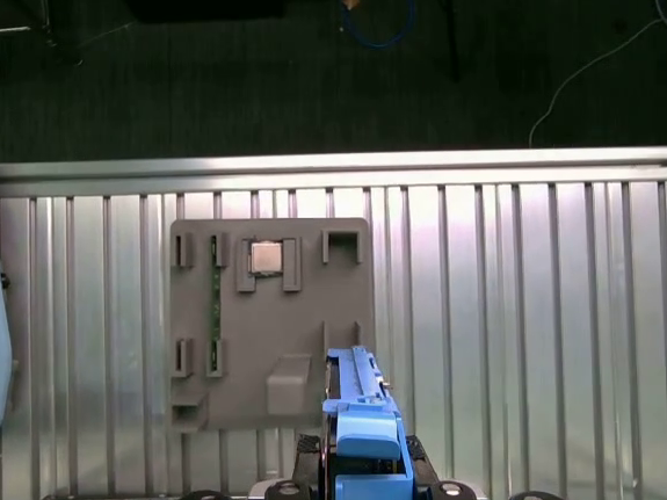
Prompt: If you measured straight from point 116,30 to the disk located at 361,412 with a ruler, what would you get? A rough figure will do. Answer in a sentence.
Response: The straight-line distance between point 116,30 and the disk located at 361,412 is 1505 mm.

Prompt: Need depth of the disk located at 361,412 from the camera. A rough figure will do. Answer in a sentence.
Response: The distance between the camera and the disk located at 361,412 comes out to 135 mm.

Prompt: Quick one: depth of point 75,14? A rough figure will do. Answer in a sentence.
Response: The camera sees point 75,14 at a depth of 1318 mm.

